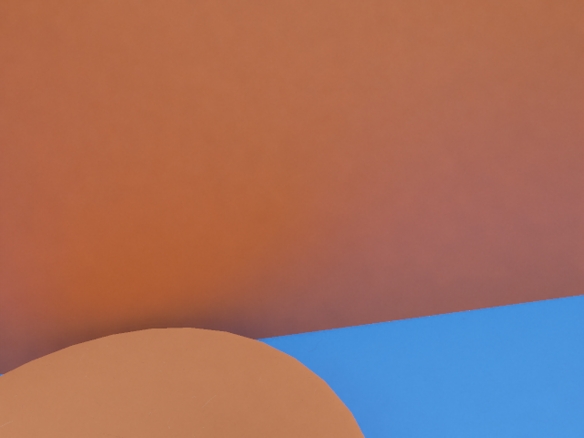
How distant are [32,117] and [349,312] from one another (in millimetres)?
132

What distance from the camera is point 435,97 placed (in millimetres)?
202

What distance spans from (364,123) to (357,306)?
0.075 m

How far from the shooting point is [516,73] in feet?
0.644

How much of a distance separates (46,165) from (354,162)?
10.4 centimetres

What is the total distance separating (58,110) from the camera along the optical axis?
212 mm

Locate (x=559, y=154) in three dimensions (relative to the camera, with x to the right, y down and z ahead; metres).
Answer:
(0.086, -0.021, 0.210)

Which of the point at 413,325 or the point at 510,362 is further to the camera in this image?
the point at 413,325

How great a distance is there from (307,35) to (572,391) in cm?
13.7

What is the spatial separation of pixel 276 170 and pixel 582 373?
0.387 ft

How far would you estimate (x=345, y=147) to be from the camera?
213 millimetres

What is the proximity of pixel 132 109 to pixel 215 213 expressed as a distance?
0.148ft

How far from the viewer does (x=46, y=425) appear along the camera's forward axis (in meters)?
0.232

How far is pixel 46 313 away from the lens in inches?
10.20

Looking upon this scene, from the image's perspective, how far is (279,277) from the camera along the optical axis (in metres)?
0.243

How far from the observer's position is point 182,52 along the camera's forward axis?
0.199 m

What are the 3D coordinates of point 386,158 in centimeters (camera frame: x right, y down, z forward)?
(3.1, -2.0, 21.4)

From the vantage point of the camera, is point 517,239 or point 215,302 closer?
point 517,239

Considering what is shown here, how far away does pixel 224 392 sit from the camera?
0.222 metres

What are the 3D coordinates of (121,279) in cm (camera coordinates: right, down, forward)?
(-6.4, 2.3, 24.8)
